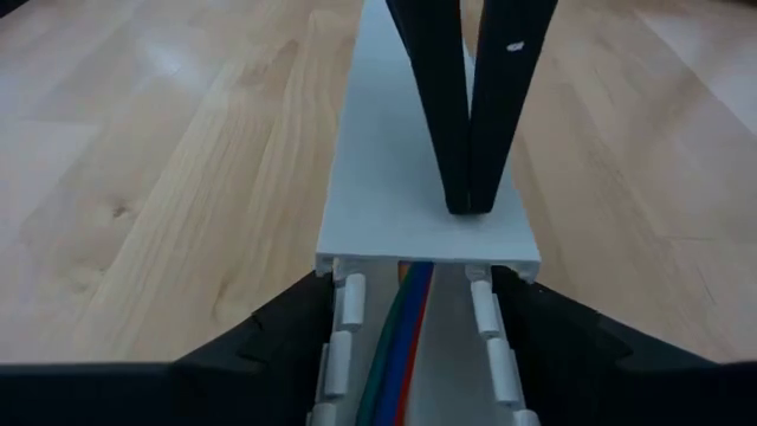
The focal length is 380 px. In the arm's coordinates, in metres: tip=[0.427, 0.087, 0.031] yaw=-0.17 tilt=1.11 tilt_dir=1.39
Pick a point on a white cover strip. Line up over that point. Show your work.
White cover strip: pixel (414, 178)
Going straight down, the gripper lands at: (416, 283)
Gap right in the picture ≈ -0.001 m
Gap up in the picture ≈ 0.021 m
Picture right, in the arm's axes = (cos(yaw), sin(yaw)) = (cos(-0.17), sin(-0.17)) = (0.986, -0.169)
Picture up, in the arm's axes = (-sin(yaw), cos(yaw)) = (0.169, 0.986)
Move = gap right * picture right + gap up * picture up = -0.001 * (0.986, -0.169) + 0.021 * (0.169, 0.986) = (0.003, 0.021) m
Goal = tip + move = (0.427, 0.087) + (0.003, 0.021) = (0.430, 0.108) m
Distance to move = sqrt(0.003^2 + 0.021^2) = 0.021 m
Lined up before moving (within 0.02 m)? 0.021 >= 0.02, so no
